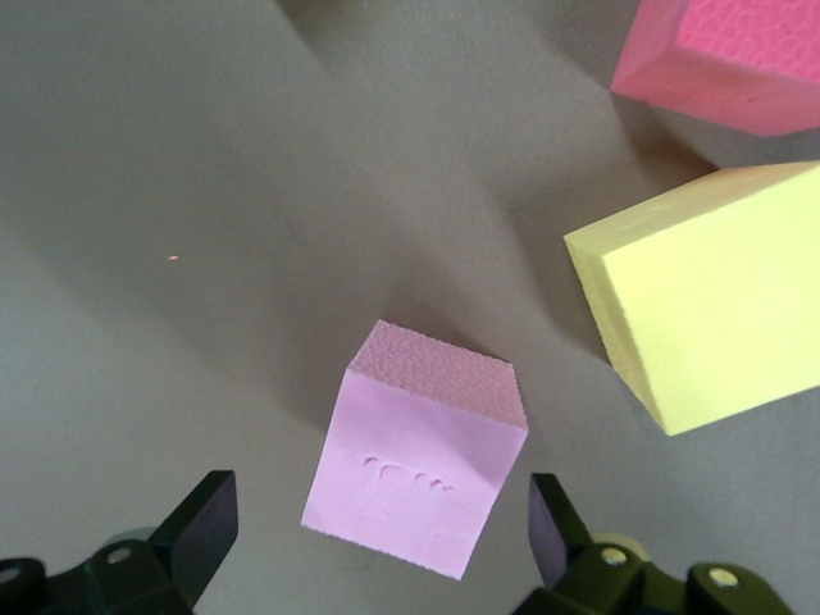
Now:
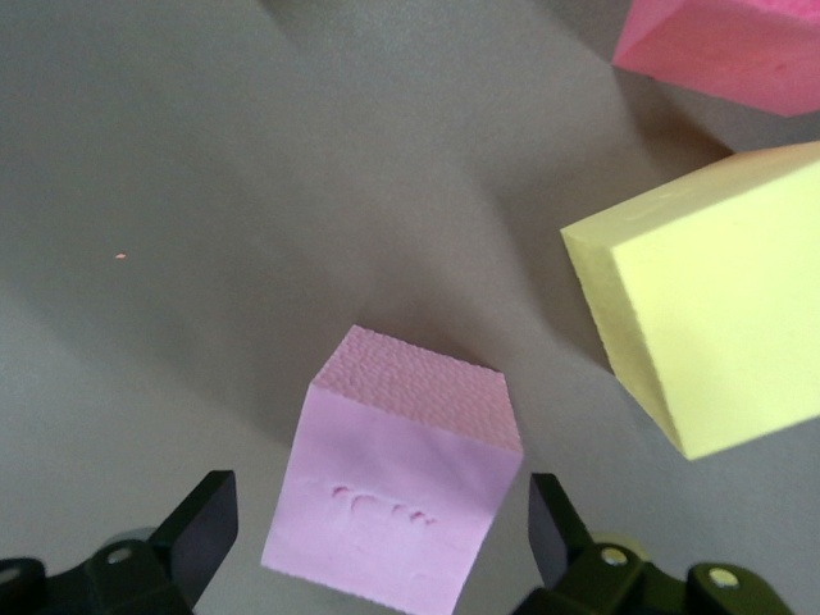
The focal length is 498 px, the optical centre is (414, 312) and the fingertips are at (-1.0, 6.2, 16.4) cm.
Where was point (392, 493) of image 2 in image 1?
[415, 463]
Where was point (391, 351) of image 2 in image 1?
[413, 343]
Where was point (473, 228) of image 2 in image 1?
[486, 235]
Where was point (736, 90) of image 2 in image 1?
[718, 115]
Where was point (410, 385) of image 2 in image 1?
[430, 371]
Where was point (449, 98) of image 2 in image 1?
[465, 119]
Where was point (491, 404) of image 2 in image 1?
[500, 389]
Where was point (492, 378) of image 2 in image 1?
[502, 368]
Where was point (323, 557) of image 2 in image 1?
[355, 519]
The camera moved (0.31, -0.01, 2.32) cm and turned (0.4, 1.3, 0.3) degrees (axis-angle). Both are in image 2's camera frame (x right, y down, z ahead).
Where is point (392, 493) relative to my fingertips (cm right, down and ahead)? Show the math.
Same point in image 1: (415, 463)
Lens distortion: small
With the camera's turn undone = (415, 463) rotated by (-0.4, -1.3, -0.3) degrees = (404, 467)
Disparity in y = 467 - 493 = -26 px
Pixels from centre = 467 - 312 = 155 px
Depth = (focal length · move down - pixels from centre · move ahead) / disparity = (498 · (-0.01) - 155 · 2.32) / (-26) = (-4.98 - 359.6) / (-26) = -364.58 / (-26) = 14.0 cm
Right of the camera = (x - centre x) · depth / focal length = (392 - 414) · 14.0 / 498 = -0.6 cm
Down from the camera = (y - centre y) · depth / focal length = (493 - 312) · 14.0 / 498 = 5.1 cm
Offset = (right, down, depth) - fingertips = (-0.6, 5.1, 14.0) - (-1.0, 6.2, 16.4) = (0.4, -1.1, -2.4) cm
Is that point where the fingertips would close? maybe
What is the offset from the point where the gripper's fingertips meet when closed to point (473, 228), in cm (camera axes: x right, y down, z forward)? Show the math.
Same point in image 1: (486, 235)
Lens distortion: small
With the camera's turn undone = (486, 235) rotated by (-0.4, -1.3, -0.3) degrees = (474, 238)
Disparity in y = 238 - 228 = 10 px
Pixels from centre = 238 - 312 = -74 px
Depth = (focal length · move down - pixels from centre · move ahead) / disparity = (498 · (-0.01) - (-74) · 2.32) / 10 = (-4.98 - (-171.68)) / 10 = 166.7 / 10 = 16.7 cm
Right of the camera = (x - centre x) · depth / focal length = (473 - 414) · 16.7 / 498 = 2.0 cm
Down from the camera = (y - centre y) · depth / focal length = (228 - 312) · 16.7 / 498 = -2.8 cm
Offset = (right, down, depth) - fingertips = (2.0, -2.8, 16.7) - (-1.0, 6.2, 16.4) = (3.0, -9.0, 0.3) cm
Is that point where the fingertips would close? no
